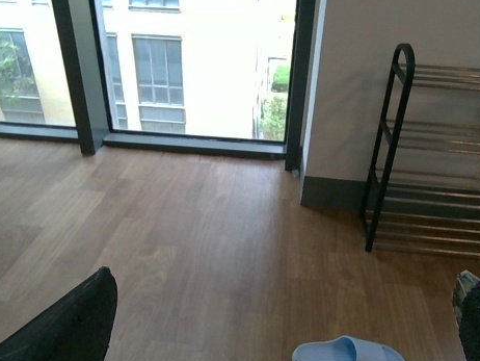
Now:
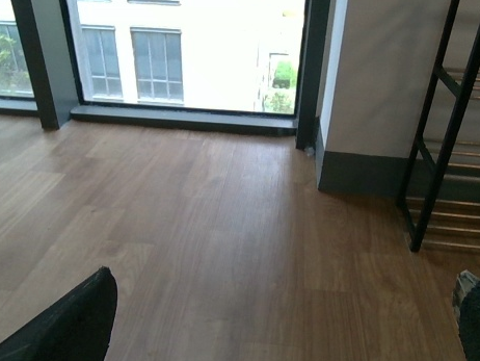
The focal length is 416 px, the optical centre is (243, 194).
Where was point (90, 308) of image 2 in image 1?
on the gripper
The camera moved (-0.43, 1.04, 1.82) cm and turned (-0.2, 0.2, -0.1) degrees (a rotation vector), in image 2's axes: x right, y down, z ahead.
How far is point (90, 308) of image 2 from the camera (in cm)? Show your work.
Same point in image 1: it moves with the camera, so can't triangulate
Depth by eye ~ 8.5 cm
